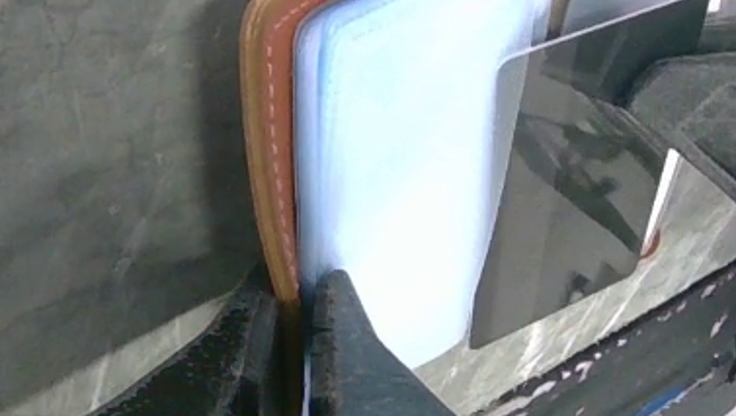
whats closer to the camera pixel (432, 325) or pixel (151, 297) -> Pixel (151, 297).
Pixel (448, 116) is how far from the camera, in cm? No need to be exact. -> About 15 centimeters.
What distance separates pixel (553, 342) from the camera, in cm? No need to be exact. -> About 26 centimeters.
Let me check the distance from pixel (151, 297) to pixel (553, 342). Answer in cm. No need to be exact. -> About 16 centimeters.
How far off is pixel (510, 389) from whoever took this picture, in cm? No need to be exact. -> About 26 centimeters.
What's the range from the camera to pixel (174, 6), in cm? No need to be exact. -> About 12 centimeters.
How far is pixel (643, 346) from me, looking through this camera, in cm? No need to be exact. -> About 32 centimeters.
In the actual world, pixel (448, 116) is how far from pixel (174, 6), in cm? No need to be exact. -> About 5 centimeters.
